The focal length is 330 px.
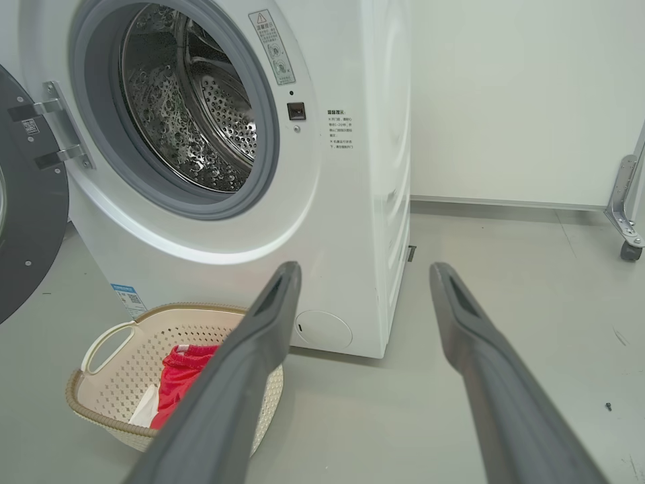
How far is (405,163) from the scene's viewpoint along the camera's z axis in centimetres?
71.1

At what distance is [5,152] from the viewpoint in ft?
1.55

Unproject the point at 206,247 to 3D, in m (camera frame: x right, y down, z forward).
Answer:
(-0.203, 0.011, 0.603)

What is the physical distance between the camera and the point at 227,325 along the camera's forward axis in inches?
24.65

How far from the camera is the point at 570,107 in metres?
0.80

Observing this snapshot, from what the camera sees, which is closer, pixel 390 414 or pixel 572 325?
pixel 390 414

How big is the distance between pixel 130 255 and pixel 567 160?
110.7cm

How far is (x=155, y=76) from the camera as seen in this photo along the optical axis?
74.4 cm

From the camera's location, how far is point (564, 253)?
2.801 ft

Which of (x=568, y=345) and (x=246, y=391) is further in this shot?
(x=568, y=345)

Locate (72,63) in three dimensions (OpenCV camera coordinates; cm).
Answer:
(-35.4, -25.3, 48.2)

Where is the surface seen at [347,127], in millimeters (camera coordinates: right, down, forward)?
(31, -135, 390)

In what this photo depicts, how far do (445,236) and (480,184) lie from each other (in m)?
0.20

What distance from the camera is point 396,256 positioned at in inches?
27.26

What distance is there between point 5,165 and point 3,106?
7.9cm

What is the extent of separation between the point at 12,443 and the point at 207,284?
444 millimetres

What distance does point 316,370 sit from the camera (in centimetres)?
64.1

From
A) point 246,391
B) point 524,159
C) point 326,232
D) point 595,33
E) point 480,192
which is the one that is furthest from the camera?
point 480,192

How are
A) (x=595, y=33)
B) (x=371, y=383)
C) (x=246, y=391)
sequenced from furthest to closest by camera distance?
(x=595, y=33) > (x=371, y=383) > (x=246, y=391)

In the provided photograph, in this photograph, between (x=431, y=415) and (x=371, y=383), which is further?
(x=371, y=383)

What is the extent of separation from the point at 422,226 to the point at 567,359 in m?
0.56

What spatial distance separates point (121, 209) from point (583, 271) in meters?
1.05

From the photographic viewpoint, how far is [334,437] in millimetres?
531
